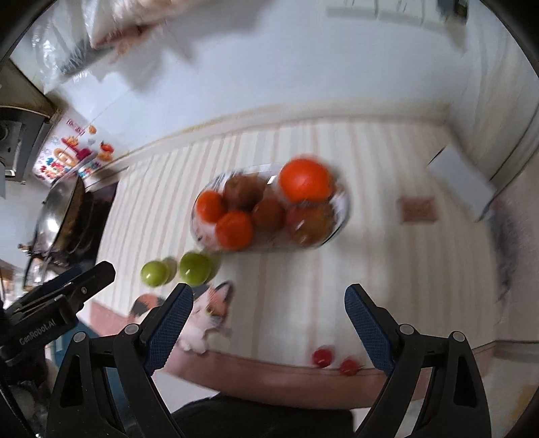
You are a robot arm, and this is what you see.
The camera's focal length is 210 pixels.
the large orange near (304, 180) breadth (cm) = 8.2
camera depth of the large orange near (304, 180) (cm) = 29.0
